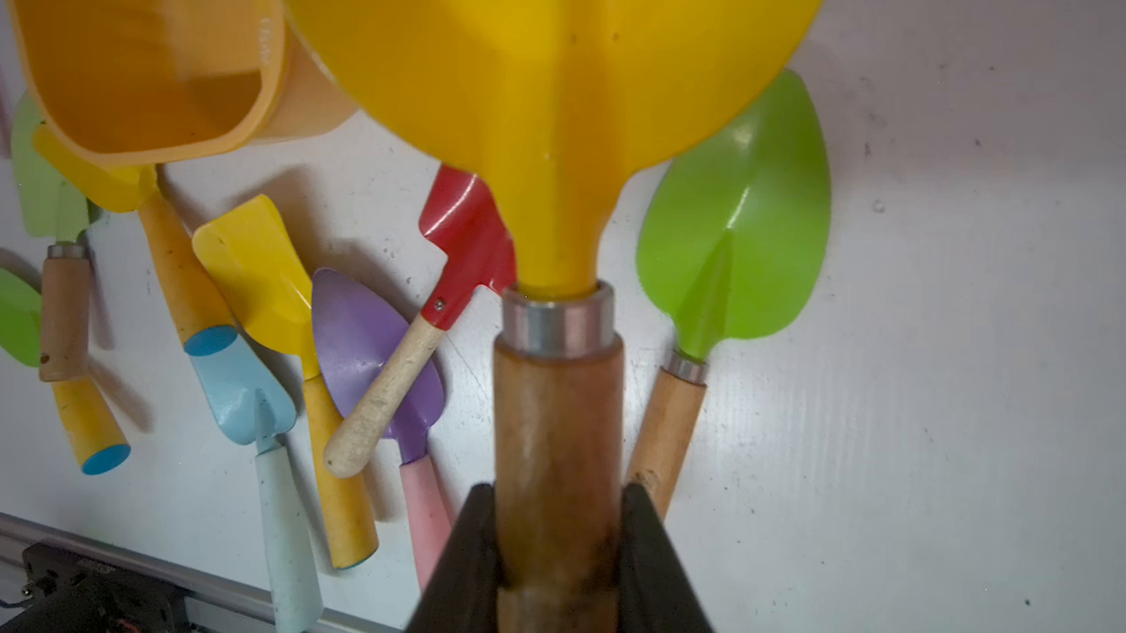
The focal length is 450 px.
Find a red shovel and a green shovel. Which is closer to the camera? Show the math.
Red shovel: at (462, 222), depth ≈ 22.8 cm
Green shovel: at (736, 225), depth ≈ 18.9 cm
Compare the depths: 18.9 < 22.8
Closer: green shovel
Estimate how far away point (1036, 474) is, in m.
0.176
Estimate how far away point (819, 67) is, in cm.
17.6
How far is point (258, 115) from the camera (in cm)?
18.3
